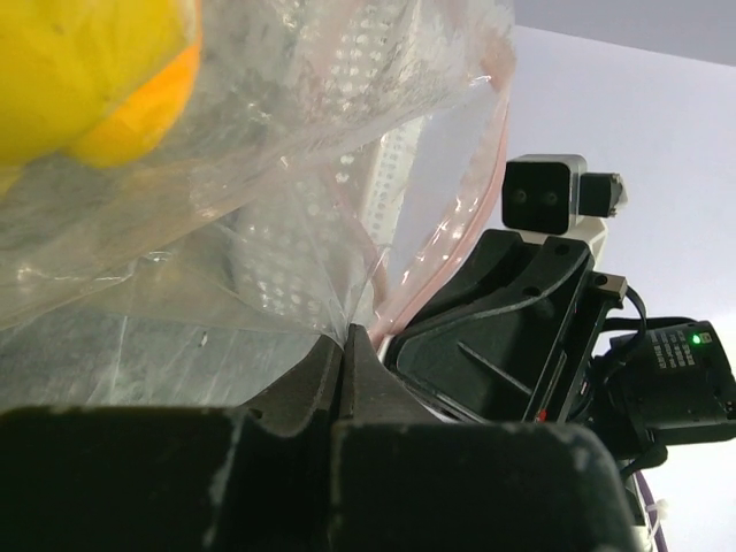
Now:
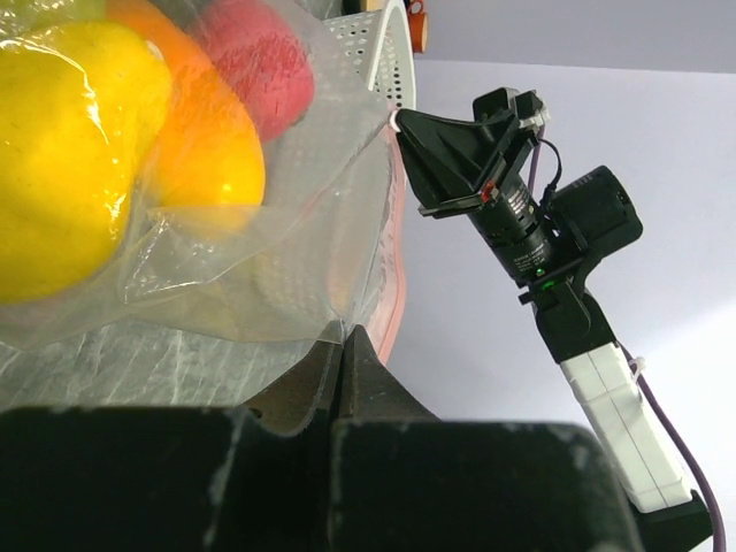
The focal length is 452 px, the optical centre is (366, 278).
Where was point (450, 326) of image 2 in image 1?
hidden
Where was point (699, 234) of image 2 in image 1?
[702, 240]
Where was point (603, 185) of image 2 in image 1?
moved
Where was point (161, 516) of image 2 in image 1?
on the gripper
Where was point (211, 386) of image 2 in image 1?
hidden
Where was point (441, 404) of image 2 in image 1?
hidden
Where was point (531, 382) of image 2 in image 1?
hidden
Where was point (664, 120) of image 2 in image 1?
[680, 112]
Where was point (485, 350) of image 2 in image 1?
hidden
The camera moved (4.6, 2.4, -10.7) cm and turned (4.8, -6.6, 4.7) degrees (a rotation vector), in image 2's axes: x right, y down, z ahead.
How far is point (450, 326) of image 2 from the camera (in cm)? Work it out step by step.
In image 1: hidden, so can't triangulate
Depth by eye ≈ 83.7 cm
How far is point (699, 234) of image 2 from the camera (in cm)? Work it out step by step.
In image 1: (702, 240)
Lens distortion: small
With the camera's turn undone = (702, 240) rotated by (-4.8, 6.6, -4.7) degrees = (785, 244)
Parallax in x = 785 - 699 = 86 px
Pixels from centre = 785 - 366 = 419 px
Depth = (focal length · move right - pixels from centre · move ahead) / parallax = (452 · 4.6 - 419 · (-10.7)) / 86 = (2079.2 - (-4483.3)) / 86 = 6562.5 / 86 = 76.3 cm
